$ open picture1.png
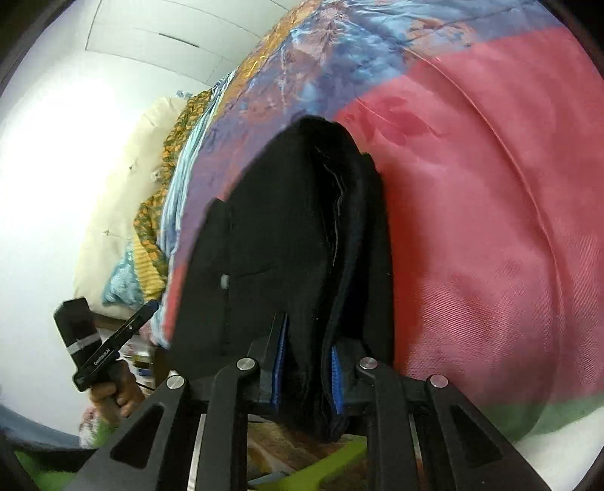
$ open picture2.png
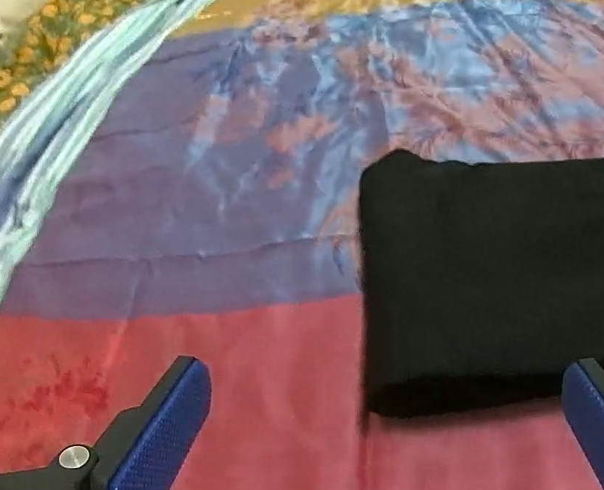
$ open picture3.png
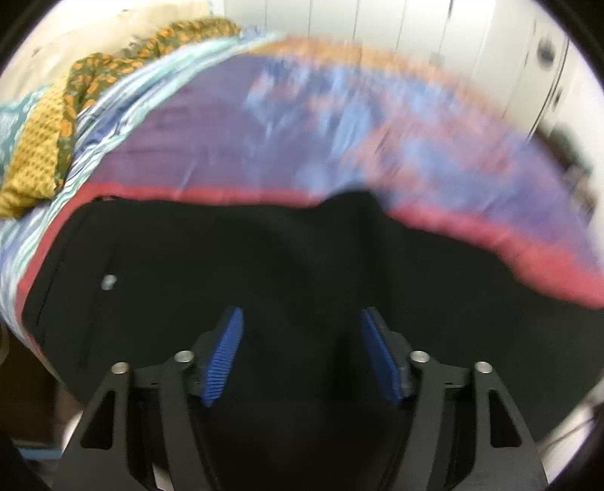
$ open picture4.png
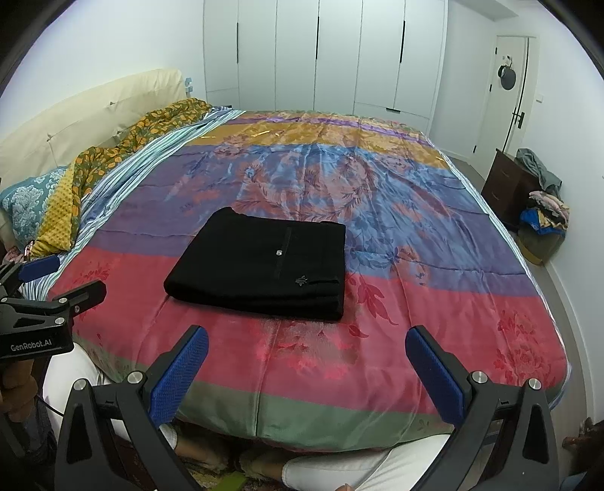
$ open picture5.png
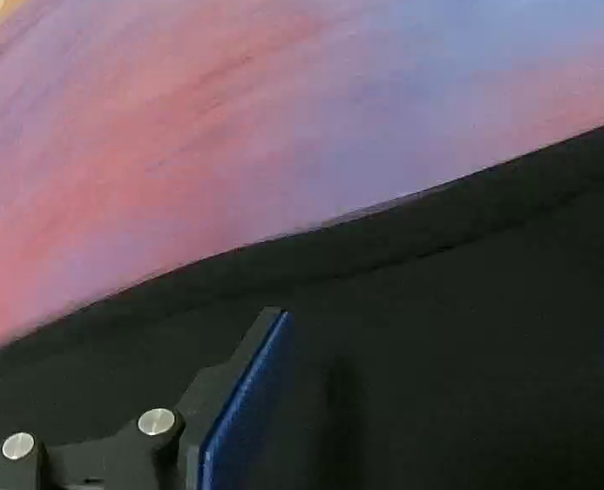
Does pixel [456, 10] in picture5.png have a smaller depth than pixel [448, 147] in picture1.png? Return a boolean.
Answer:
False
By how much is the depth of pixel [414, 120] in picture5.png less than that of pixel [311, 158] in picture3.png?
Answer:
125 millimeters
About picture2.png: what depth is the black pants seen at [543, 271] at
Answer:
279 millimeters
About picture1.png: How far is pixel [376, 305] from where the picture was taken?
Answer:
109 millimeters
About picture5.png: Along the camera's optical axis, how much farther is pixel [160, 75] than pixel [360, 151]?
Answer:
83 millimeters
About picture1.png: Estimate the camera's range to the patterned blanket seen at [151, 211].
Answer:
938 millimeters
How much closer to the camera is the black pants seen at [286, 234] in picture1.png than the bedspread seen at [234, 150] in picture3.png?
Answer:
136 millimeters
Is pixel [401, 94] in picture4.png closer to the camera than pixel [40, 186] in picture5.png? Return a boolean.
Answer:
False
